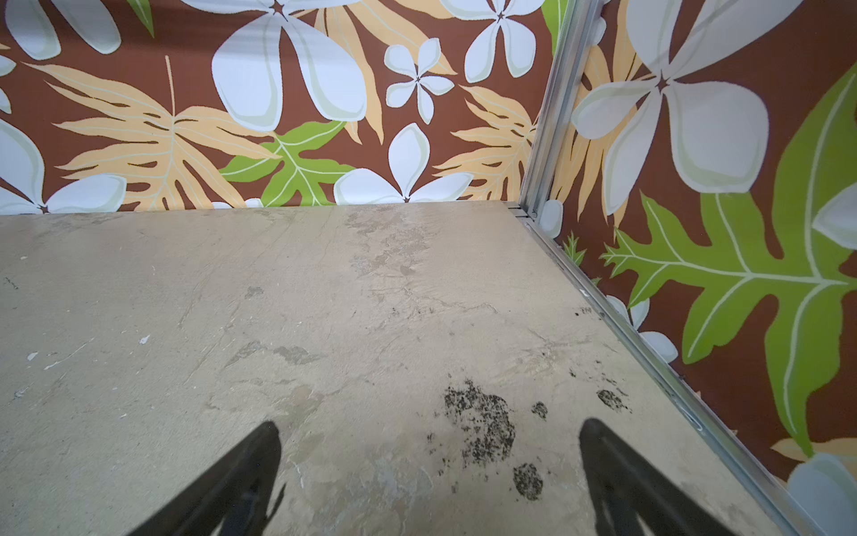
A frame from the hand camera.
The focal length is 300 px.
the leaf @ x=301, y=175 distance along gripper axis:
403 mm
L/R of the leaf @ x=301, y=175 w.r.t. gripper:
left
